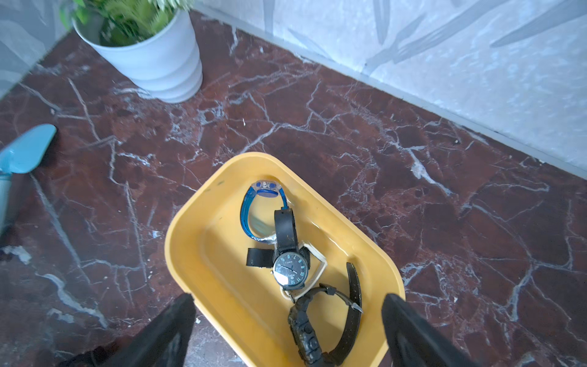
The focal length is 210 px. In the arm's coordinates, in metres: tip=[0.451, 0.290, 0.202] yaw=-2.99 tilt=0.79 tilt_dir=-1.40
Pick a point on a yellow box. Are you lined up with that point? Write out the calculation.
Yellow box: pixel (241, 302)
Where the gripper would land, going straight down: (289, 277)
Gap right in the image ≈ -0.060 m
Gap up in the image ≈ -0.030 m
Image right, in the arm's axes = (cos(yaw), sin(yaw)) = (cos(-2.99), sin(-2.99)) = (-0.989, -0.151)
Image up, in the arm's axes = (-sin(yaw), cos(yaw)) = (0.151, -0.989)
Move = gap right × image right + gap up × image up = -0.060 × (-0.989, -0.151) + (-0.030) × (0.151, -0.989) = (0.055, 0.039) m
New position = tip + move = (0.451, 0.290) + (0.055, 0.039) = (0.506, 0.329) m
Distance to move = √(0.055² + 0.039²) = 0.067 m
Lined up (within 0.02 m)? 0.067 ≥ 0.02, so no
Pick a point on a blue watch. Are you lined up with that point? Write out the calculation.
Blue watch: pixel (267, 189)
Where the gripper would land, going straight down: (289, 277)
Gap right in the image ≈ -0.028 m
Gap up in the image ≈ 0.099 m
Image right, in the arm's axes = (cos(yaw), sin(yaw)) = (cos(-2.99), sin(-2.99)) = (-0.989, -0.151)
Image up, in the arm's axes = (-sin(yaw), cos(yaw)) = (0.151, -0.989)
Move = gap right × image right + gap up × image up = -0.028 × (-0.989, -0.151) + 0.099 × (0.151, -0.989) = (0.043, -0.094) m
New position = tip + move = (0.451, 0.290) + (0.043, -0.094) = (0.494, 0.196) m
Distance to move = √(0.043² + (-0.094)²) = 0.103 m
Lined up (within 0.02 m)? 0.103 ≥ 0.02, so no
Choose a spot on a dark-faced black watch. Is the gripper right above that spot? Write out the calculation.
Dark-faced black watch: pixel (308, 340)
Where the gripper would land, going straight down: (289, 277)
Gap right in the image ≈ 0.020 m
Gap up in the image ≈ -0.055 m
Image right, in the arm's axes = (cos(yaw), sin(yaw)) = (cos(-2.99), sin(-2.99)) = (-0.989, -0.151)
Image up, in the arm's axes = (-sin(yaw), cos(yaw)) = (0.151, -0.989)
Move = gap right × image right + gap up × image up = 0.020 × (-0.989, -0.151) + (-0.055) × (0.151, -0.989) = (-0.028, 0.051) m
New position = tip + move = (0.451, 0.290) + (-0.028, 0.051) = (0.423, 0.341) m
Distance to move = √((-0.028)² + 0.051²) = 0.058 m
Lined up (within 0.02 m)? 0.058 ≥ 0.02, so no
